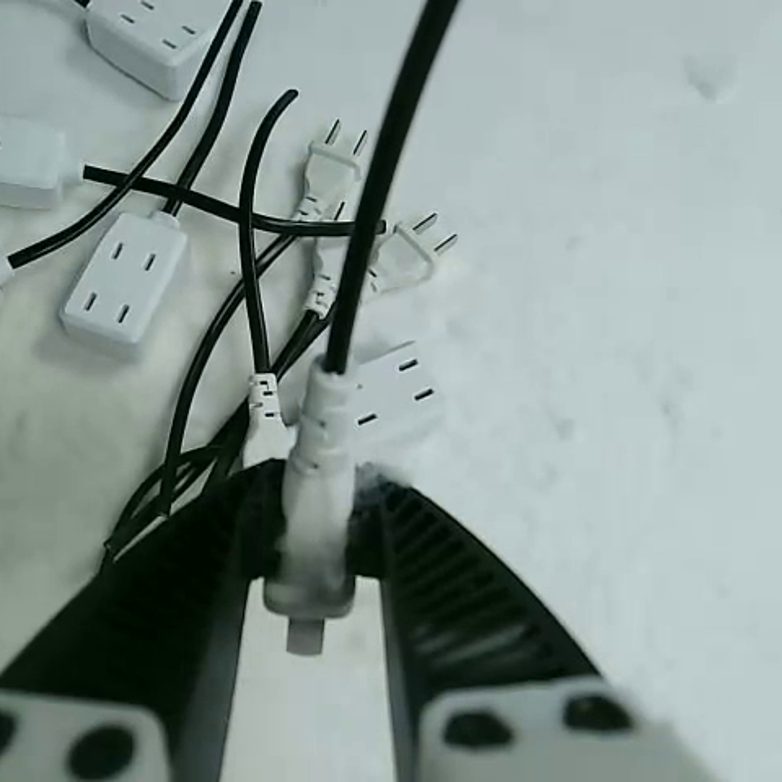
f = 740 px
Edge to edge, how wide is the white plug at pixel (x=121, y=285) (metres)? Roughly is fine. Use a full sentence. The white plug at pixel (x=121, y=285) has a width of 0.03 metres.
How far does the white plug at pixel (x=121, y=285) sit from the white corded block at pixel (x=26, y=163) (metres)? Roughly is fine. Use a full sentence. From the white corded block at pixel (x=26, y=163) to the white plug at pixel (x=121, y=285) it is 0.07 metres.
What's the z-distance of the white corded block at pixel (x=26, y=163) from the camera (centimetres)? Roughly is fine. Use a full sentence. From the lens, the white corded block at pixel (x=26, y=163) is about 28 centimetres away.
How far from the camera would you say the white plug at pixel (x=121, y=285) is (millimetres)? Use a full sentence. The white plug at pixel (x=121, y=285) lies at roughly 254 millimetres from the camera.
